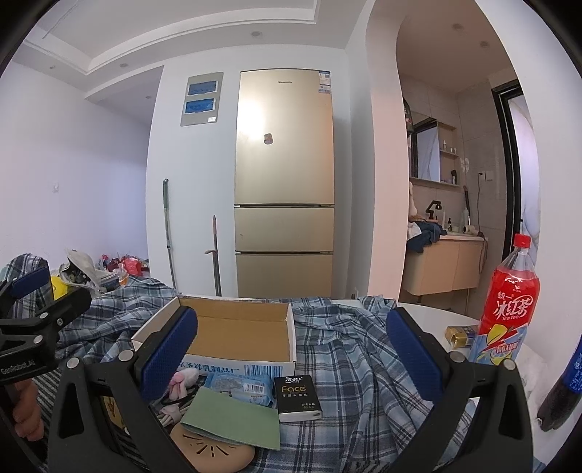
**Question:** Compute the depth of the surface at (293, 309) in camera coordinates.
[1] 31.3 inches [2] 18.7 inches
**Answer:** 2

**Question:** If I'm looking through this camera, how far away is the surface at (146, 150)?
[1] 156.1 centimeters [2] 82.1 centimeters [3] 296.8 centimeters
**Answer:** 3

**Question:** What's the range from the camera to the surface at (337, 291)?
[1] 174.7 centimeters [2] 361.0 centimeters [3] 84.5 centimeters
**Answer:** 1

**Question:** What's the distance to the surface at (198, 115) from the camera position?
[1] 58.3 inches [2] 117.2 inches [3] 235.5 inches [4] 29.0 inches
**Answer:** 1

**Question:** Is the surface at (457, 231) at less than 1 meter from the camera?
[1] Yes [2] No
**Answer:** 2

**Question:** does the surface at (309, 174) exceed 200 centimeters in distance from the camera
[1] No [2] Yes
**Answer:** 1

